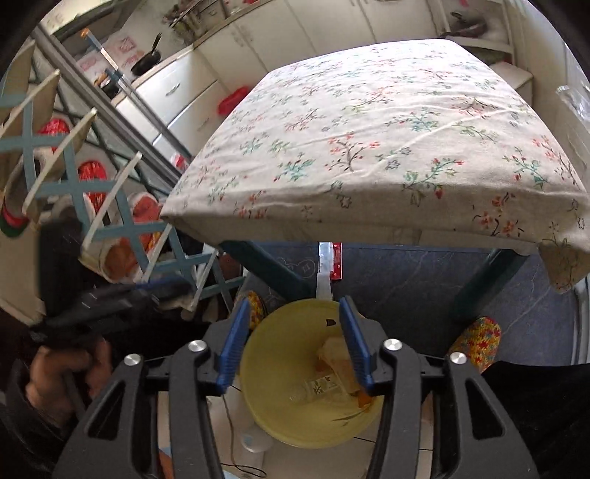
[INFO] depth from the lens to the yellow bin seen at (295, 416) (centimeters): 30.5
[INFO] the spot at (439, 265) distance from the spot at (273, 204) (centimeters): 48.7
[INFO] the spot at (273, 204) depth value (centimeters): 19.1
